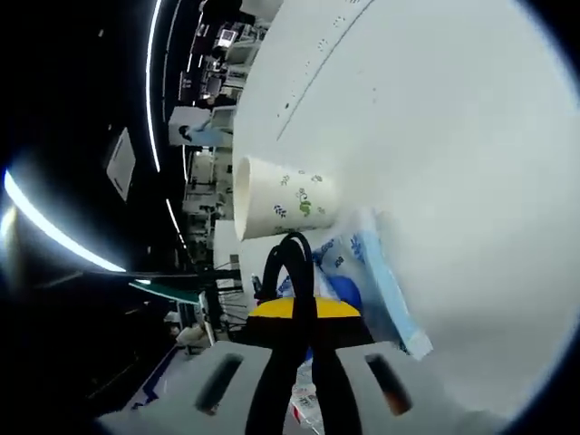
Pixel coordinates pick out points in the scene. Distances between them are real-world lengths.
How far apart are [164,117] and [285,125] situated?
5.515m

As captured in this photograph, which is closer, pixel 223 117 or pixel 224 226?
pixel 224 226

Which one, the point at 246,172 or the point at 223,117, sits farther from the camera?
the point at 223,117

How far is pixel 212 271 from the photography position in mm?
650

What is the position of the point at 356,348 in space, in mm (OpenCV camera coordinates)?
(21, 50, 55)

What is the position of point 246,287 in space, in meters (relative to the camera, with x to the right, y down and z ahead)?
(-0.167, 0.238, 0.546)

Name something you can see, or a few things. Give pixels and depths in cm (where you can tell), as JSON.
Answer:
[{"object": "leaf-patterned cup", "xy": [285, 204], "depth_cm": 14.6}, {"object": "black looped cord", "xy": [290, 258]}]

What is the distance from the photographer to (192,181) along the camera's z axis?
4532 millimetres

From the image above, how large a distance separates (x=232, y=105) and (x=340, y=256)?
113.91 inches

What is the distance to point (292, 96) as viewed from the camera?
0.261 m

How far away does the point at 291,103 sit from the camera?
26.3cm

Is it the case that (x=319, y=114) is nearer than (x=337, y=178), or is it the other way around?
(x=337, y=178)

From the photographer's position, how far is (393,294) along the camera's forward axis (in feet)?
0.310

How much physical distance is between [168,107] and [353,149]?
18.488 ft

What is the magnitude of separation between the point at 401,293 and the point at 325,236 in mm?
99

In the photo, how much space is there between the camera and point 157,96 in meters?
3.035

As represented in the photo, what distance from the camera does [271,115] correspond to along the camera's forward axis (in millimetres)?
347

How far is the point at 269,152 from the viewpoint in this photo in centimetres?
34.7
